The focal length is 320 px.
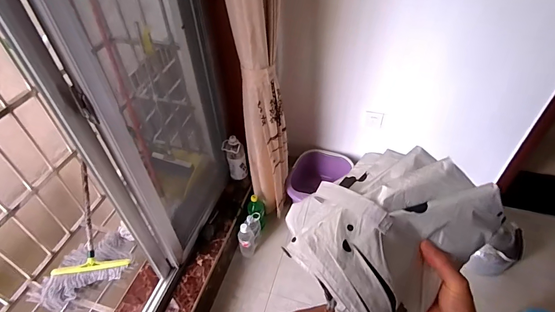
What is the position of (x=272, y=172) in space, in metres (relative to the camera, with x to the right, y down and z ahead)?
(-0.023, 0.075, 1.449)

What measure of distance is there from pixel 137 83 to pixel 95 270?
3.270 feet

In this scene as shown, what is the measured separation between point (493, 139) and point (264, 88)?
1.119 meters

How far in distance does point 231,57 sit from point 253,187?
0.623 metres

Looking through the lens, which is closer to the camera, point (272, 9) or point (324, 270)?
point (324, 270)

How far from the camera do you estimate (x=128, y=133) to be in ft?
5.320

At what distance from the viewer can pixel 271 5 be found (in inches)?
40.86

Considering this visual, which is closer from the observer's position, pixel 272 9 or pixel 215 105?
pixel 272 9

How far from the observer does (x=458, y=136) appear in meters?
1.559

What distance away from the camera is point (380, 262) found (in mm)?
308

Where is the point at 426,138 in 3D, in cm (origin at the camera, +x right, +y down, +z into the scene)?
(74.5, -8.7, 160.5)

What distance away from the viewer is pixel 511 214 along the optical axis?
1891 millimetres

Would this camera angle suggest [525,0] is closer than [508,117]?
Yes

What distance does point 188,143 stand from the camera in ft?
6.309

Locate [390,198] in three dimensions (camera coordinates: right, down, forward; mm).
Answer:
(118, 44, 335)

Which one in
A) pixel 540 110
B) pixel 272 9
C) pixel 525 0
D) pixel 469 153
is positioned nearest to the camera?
pixel 272 9

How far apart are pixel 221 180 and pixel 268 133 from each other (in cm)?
39.9

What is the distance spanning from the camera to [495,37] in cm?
130.4

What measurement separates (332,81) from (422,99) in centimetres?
43.7

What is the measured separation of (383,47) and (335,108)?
0.366 metres

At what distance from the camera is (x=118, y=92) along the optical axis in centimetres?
170.0

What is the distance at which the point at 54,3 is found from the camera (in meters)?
0.636

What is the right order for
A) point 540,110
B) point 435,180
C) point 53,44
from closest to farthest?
point 435,180 < point 53,44 < point 540,110
